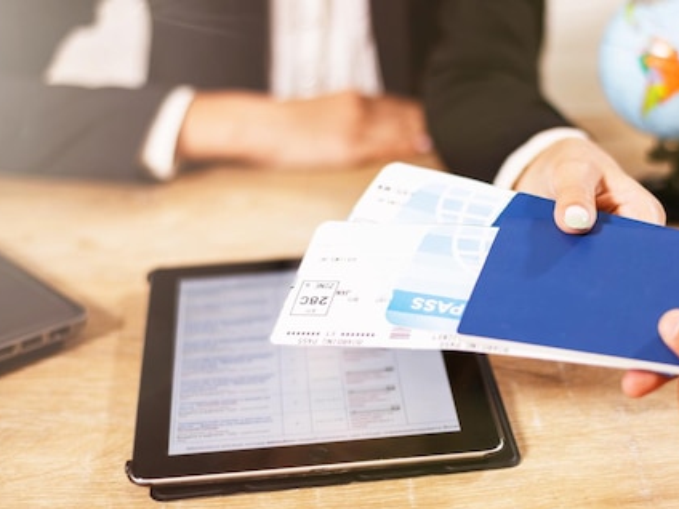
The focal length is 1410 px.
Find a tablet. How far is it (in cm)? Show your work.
Pixel: (293, 397)
Edges: (143, 372), (511, 436)
Span in pixels = √((511 - 143)² + (436 - 372)²) = 374 px
Actual span ≈ 19.5 cm
Distance from the camera = focal length · actual span / span in pixels = 1410 · 19.5 / 374 = 73.5 cm
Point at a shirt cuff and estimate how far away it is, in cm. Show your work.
Pixel: (165, 135)
Edges: (152, 176), (181, 87)
Span in pixels = √((181 - 152)² + (176 - 87)²) = 94 px
Actual span ≈ 6.6 cm
Distance from the camera = focal length · actual span / span in pixels = 1410 · 6.6 / 94 = 99.0 cm
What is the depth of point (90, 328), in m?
0.821
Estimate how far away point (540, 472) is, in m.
0.709
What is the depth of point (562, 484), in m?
0.702
